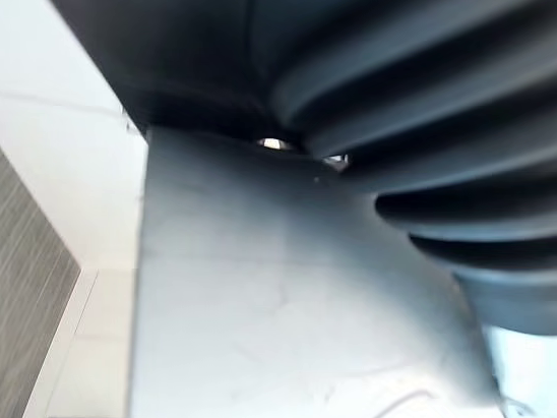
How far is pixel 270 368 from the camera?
6.5 centimetres

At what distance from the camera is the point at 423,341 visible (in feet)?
0.244

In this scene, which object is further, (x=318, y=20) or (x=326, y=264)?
(x=326, y=264)

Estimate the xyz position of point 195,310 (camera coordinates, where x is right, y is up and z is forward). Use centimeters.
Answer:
(-1.7, -2.2, 6.6)

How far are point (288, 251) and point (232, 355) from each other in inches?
1.03

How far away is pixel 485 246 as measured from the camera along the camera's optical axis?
0.058 meters

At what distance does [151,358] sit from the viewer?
0.062 metres

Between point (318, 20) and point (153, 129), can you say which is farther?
point (153, 129)

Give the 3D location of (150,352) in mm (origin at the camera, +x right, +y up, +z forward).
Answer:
(-25, -29, 63)

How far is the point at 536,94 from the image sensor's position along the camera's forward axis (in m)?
0.041

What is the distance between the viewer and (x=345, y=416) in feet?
0.210

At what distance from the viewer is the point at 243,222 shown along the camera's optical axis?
7.6 centimetres

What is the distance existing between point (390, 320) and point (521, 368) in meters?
0.030

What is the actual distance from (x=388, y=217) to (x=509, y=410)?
58 millimetres

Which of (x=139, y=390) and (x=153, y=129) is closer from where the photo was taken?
(x=139, y=390)

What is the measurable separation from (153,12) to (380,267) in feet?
0.240

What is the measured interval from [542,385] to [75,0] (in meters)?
0.120

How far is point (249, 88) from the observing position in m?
0.067

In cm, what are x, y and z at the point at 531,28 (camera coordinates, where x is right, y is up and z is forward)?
(3.2, 2.3, 3.8)

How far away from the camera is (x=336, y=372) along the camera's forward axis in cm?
6.7

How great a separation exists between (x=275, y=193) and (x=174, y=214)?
0.025 metres
